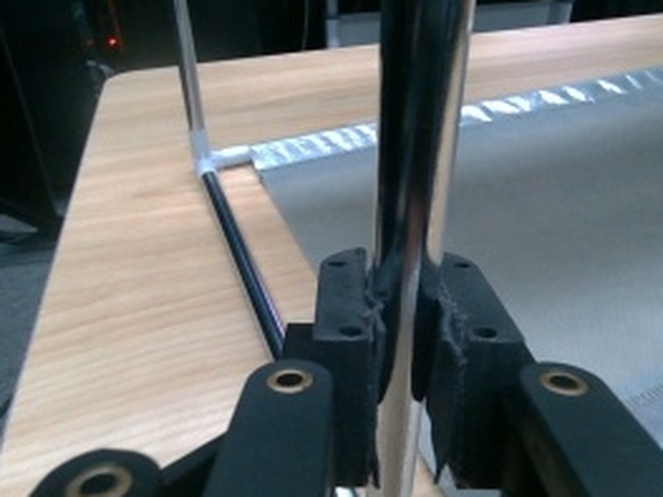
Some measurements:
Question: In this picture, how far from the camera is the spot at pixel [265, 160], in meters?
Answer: 0.350

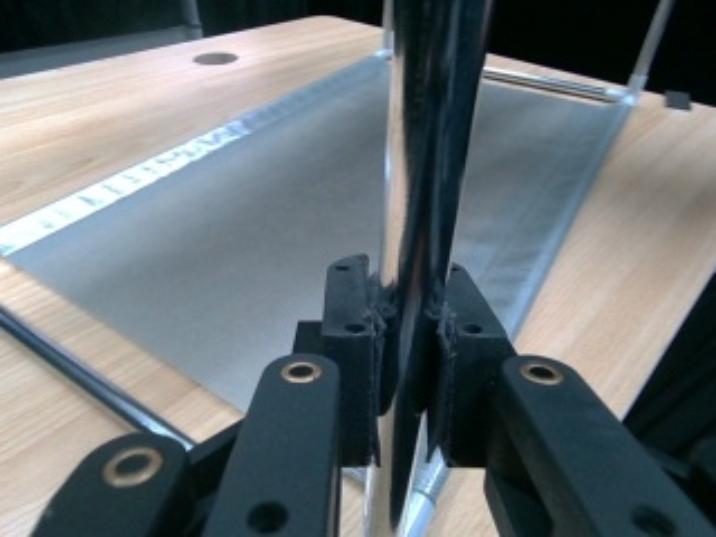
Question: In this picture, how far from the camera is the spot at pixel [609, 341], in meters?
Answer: 0.226

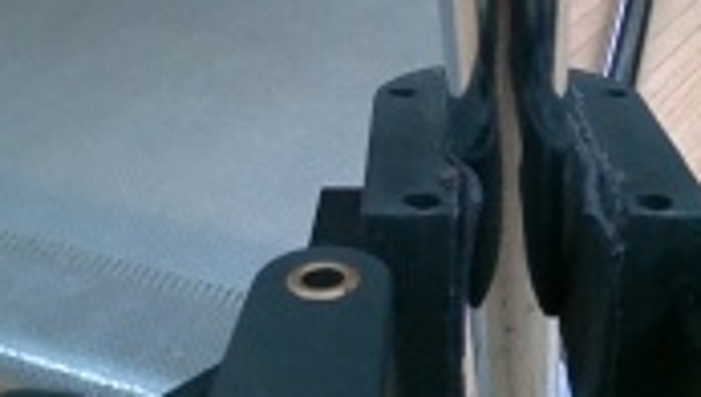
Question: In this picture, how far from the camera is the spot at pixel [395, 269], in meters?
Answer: 0.079

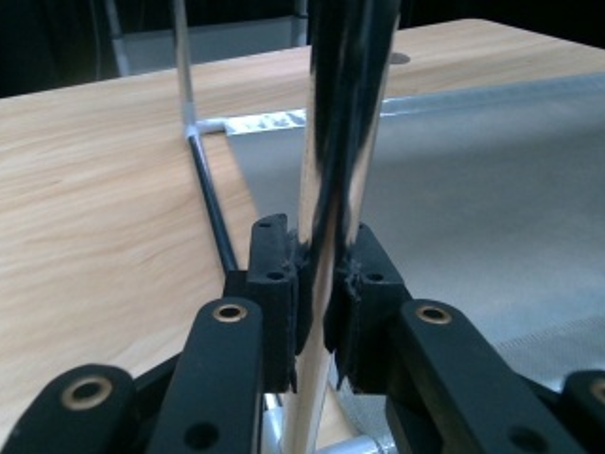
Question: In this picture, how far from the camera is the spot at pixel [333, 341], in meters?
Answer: 0.090

